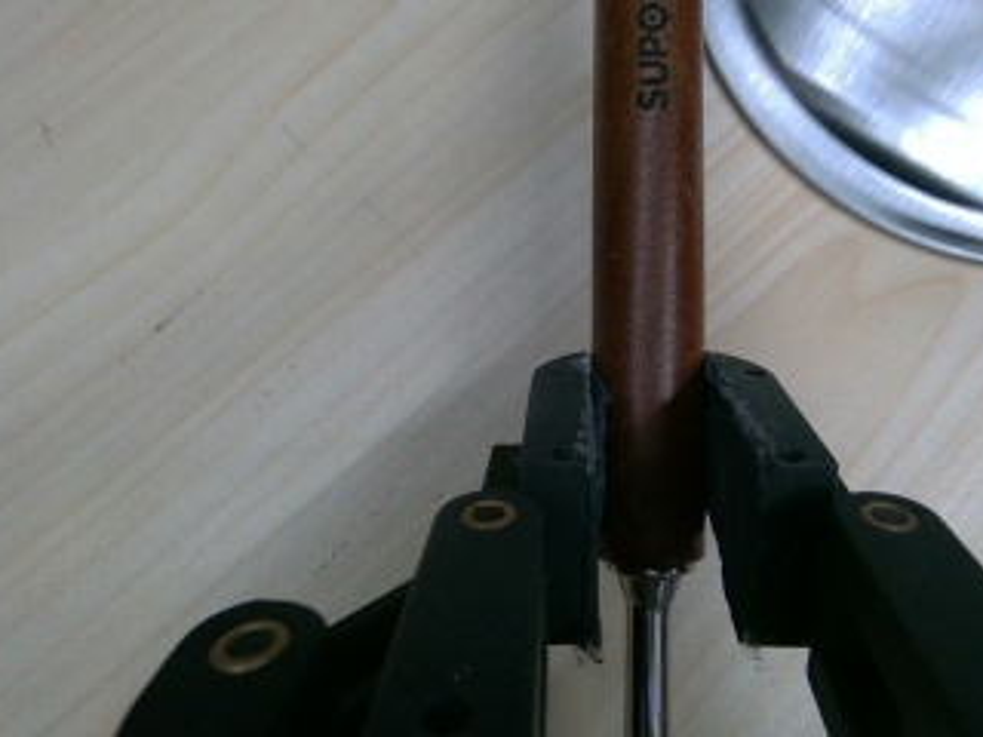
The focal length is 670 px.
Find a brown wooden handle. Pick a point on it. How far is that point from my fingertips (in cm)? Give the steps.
Where the fingertips would meet: pixel (647, 413), depth ≈ 11.4 cm
Brown wooden handle: pixel (655, 366), depth ≈ 9.6 cm
Forward = object depth - fingertip depth = 9.6 - 11.4 = -1.8 cm
Right of the fingertips ≈ 0.0 cm
Down from the fingertips ≈ -0.8 cm
Straight-line distance = √(forward² + right² + down²) = √((-1.8)² + 0.0² + (-0.8)²) = 2.0 cm
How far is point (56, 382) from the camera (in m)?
0.133
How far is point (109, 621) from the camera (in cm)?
12.5
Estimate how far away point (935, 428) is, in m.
0.134
